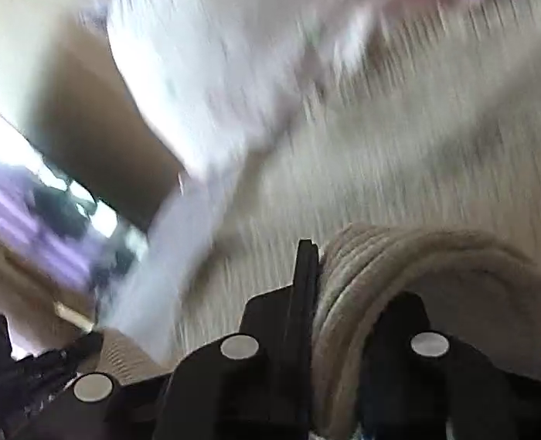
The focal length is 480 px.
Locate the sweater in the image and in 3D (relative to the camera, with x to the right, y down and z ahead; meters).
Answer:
(488, 124), at (0.144, -0.061, 0.288)

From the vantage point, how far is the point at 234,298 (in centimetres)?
45.5

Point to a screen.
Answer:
[49,203]

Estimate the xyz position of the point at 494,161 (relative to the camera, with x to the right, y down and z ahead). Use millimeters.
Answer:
(136, -33, 267)

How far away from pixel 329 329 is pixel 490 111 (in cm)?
26.0

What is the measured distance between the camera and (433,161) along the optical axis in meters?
0.320

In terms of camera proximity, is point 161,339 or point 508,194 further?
point 161,339

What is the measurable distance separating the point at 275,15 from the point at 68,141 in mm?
988

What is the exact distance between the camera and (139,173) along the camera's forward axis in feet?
4.066

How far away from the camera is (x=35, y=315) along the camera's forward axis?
131.45 inches

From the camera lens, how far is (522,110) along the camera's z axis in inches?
10.41

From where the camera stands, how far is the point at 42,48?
0.981 metres

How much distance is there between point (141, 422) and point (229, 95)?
54.4 centimetres

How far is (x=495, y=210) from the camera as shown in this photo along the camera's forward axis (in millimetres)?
247

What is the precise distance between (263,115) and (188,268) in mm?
221

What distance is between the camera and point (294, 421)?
75 millimetres

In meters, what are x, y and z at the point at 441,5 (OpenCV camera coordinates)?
(0.163, -0.204, 0.404)

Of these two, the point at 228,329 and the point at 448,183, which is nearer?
the point at 448,183

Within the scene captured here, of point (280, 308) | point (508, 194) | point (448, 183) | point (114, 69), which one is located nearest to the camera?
point (280, 308)
